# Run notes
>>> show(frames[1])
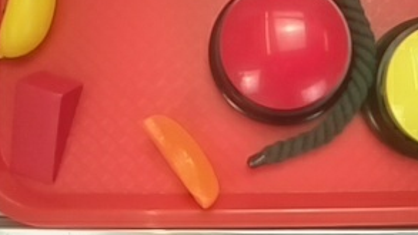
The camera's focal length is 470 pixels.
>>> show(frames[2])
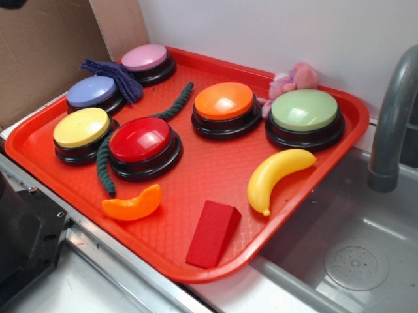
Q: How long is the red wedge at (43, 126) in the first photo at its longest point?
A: ~2.5 in
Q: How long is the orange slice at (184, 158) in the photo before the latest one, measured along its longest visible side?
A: ~2.3 in
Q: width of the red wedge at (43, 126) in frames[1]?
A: ~1.3 in
